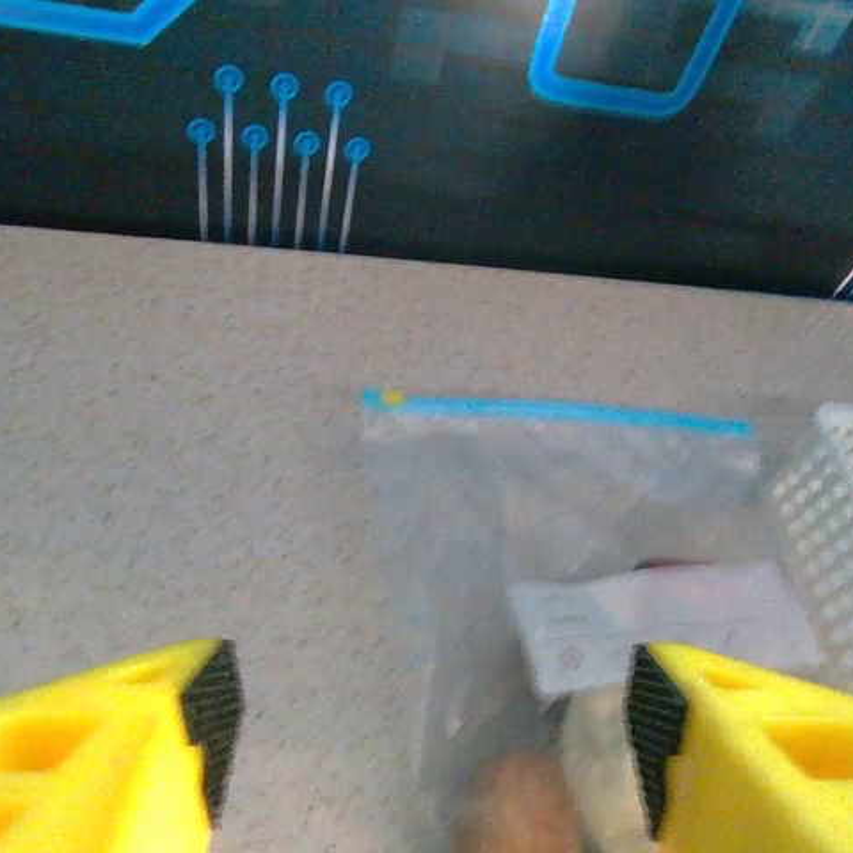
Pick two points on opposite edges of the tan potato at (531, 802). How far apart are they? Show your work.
Actual size ~ 5.2 cm
Opposite edges: (464, 802), (571, 802)
Apparent size = 571 - 464 = 107 px
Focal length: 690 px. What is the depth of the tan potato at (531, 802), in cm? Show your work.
Depth = focal length * actual size / apparent size = 690 * 5.2 / 107 = 33.5 cm
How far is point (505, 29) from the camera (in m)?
0.46
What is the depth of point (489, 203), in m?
0.56
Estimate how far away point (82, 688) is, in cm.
7.6
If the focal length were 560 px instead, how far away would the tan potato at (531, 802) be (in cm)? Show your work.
Depth = focal length * actual size / apparent size = 560 * 5.2 / 107 = 27.2 cm
